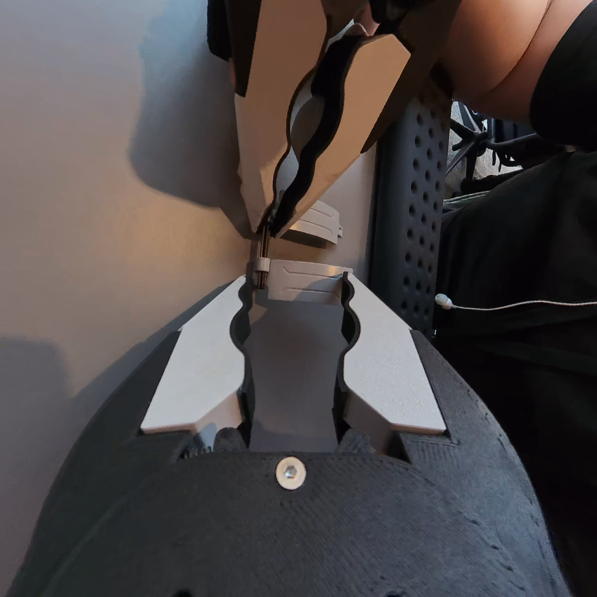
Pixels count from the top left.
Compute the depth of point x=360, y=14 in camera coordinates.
Approximately 116 mm.
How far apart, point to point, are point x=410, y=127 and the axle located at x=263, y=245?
~180 mm
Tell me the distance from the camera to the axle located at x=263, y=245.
I'd say 153 mm.
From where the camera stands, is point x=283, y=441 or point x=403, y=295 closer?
Point x=283, y=441 is closest.
